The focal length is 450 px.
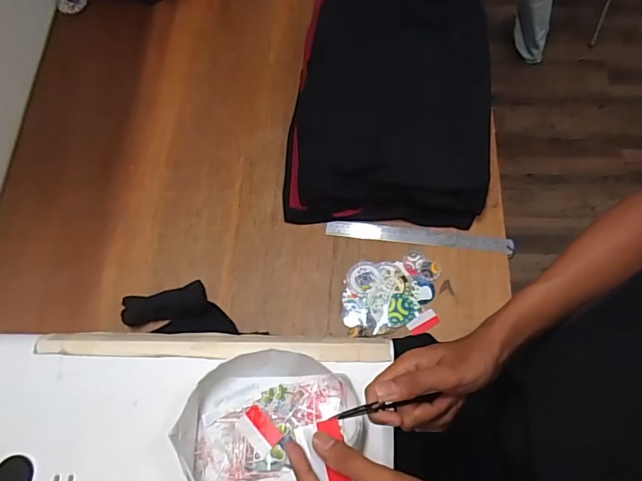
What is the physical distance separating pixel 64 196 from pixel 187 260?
27.5cm

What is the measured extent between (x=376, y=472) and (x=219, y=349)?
0.996ft

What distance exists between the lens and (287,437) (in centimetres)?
50.5

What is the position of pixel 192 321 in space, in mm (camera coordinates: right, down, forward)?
(-197, 133, 751)

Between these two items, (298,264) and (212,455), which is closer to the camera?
(212,455)

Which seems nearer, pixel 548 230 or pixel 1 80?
pixel 1 80

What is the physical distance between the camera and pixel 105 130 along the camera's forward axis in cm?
97.4

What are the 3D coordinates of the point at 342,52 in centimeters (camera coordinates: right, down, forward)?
(5.0, -35.2, 92.2)

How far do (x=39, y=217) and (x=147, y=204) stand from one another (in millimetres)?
192

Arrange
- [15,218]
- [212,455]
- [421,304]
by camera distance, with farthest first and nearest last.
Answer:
[15,218] > [421,304] > [212,455]

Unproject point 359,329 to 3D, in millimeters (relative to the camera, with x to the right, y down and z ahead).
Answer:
(64, 146, 723)

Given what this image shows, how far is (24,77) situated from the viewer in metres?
1.036

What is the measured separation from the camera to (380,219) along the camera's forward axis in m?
0.803

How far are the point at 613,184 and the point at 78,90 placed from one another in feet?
5.541

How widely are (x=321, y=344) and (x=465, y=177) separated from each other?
1.305ft

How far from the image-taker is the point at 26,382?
0.578 meters

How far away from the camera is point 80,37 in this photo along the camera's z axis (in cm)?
106.3

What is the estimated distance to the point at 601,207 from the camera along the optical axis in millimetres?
1595

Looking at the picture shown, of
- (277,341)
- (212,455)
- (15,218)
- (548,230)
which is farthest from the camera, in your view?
(548,230)

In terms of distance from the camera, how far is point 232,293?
2.561 ft

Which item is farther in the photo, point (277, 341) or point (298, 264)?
point (298, 264)

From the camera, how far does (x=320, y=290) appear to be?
77.0 centimetres

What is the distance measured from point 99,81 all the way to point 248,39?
0.986 ft
